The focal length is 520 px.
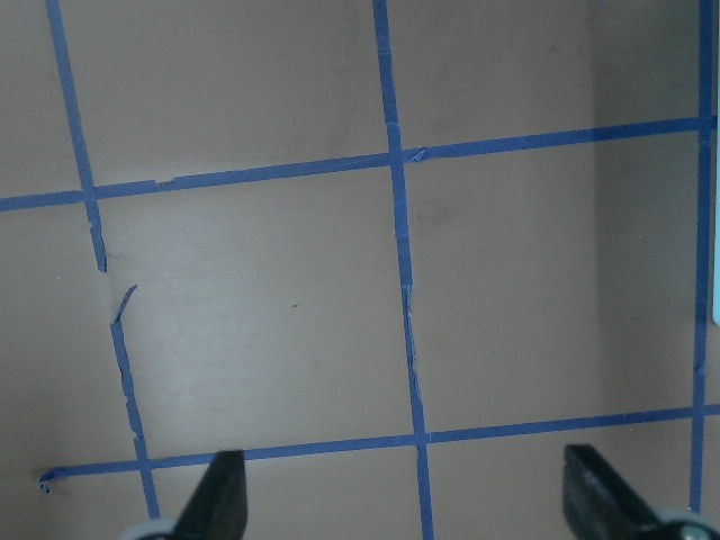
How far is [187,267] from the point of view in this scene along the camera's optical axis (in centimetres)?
42.4

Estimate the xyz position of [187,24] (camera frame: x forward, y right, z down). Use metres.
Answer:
(0.384, -0.128, -0.183)

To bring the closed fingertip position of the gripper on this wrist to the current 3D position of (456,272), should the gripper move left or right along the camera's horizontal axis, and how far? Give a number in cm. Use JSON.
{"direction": "right", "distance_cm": 6.5}

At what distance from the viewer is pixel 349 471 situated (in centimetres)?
46.4

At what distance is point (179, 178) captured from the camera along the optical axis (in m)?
0.409

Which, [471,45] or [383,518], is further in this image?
[383,518]

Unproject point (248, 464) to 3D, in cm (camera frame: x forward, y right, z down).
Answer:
(46.3, -10.0, 17.1)

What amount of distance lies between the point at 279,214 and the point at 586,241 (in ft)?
0.806

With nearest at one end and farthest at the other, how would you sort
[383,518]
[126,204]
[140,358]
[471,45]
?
[471,45]
[126,204]
[140,358]
[383,518]

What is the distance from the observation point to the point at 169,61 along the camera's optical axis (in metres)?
0.390

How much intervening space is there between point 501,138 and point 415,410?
0.770ft

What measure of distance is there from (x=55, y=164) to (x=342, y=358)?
27.5 cm

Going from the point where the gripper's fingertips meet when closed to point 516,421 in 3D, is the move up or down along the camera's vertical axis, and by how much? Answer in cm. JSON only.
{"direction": "down", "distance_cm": 7.2}

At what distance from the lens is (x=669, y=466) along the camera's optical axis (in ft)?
1.506

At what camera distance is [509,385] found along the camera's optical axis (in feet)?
1.458

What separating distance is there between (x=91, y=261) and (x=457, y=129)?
31.0cm

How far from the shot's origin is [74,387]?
1.468 feet

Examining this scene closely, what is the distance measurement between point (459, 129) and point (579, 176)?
0.101m

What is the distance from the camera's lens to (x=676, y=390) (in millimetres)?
443

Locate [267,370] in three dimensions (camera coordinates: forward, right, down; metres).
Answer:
(0.444, -0.080, 0.084)

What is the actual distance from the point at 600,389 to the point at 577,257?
0.119m

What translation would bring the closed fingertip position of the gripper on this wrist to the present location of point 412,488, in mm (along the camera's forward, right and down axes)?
(307, 33, 137)

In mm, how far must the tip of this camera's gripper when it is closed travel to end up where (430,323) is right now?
277

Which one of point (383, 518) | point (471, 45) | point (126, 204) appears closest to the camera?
point (471, 45)

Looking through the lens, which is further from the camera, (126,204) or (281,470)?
(281,470)

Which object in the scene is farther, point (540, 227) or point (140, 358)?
point (140, 358)

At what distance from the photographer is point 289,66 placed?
39.0 cm
